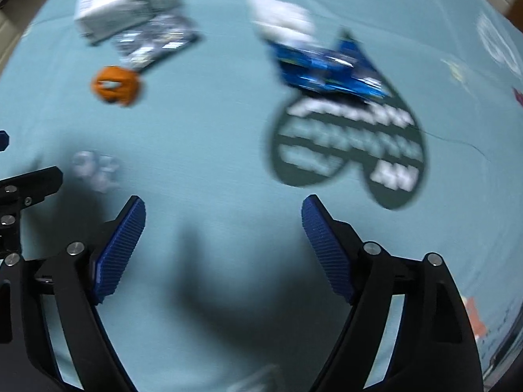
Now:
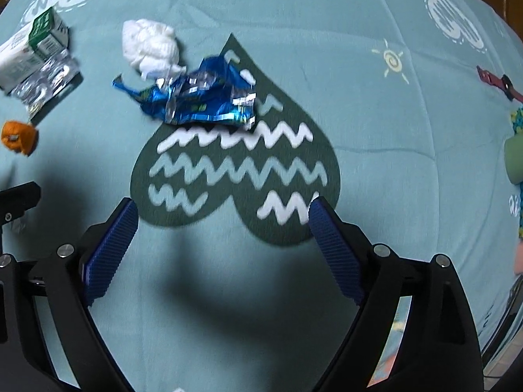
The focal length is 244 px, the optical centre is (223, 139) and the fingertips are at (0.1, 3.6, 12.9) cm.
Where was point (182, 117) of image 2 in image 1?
[324, 86]
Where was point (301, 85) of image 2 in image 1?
[399, 79]
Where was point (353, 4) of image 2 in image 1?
[427, 20]
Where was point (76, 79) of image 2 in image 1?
[194, 38]
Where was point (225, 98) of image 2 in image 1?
[356, 77]
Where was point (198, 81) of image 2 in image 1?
[336, 59]
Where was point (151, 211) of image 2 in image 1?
[283, 170]
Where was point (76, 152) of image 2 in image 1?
[196, 107]
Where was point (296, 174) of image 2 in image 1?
[402, 149]
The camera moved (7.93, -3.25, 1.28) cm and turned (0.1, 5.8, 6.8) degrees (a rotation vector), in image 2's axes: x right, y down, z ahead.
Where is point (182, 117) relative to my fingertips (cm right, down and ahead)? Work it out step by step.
Match in image 1: (324, 86)
Lens distortion: small
Without the rotation = (324, 86) rotated by (-0.1, -5.8, -6.8) degrees = (290, 78)
Shift in x = 290 - 182 = 108 px
Pixels from centre = 290 - 223 = 67 px
Depth = (focal length * move right - pixels from centre * move ahead) / shift = (244 * 7.93 - 67 * 1.28) / 108 = (1934.92 - 85.76) / 108 = 1849.16 / 108 = 17.1 cm
Right of the camera = (x - centre x) * depth / focal length = (182 - 223) * 17.1 / 244 = -2.9 cm
Down from the camera = (y - centre y) * depth / focal length = (117 - 139) * 17.1 / 244 = -1.5 cm
From the fingertips = (right, down, depth) - fingertips = (-2.9, -1.5, 17.1) - (0.1, 3.6, 12.9) = (-3.0, -5.1, 4.2) cm
Between the fingers? no
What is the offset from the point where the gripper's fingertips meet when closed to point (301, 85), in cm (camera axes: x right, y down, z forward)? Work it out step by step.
Match in image 1: (399, 79)
Lens distortion: too large to triangulate
Depth by eye ≈ 18.5 cm
Right of the camera ≈ 6.3 cm
Down from the camera ≈ -4.4 cm
From the fingertips = (right, down, depth) - fingertips = (6.3, -4.4, 18.5) - (0.1, 3.6, 12.9) = (6.2, -8.0, 5.6) cm
Between the fingers? no
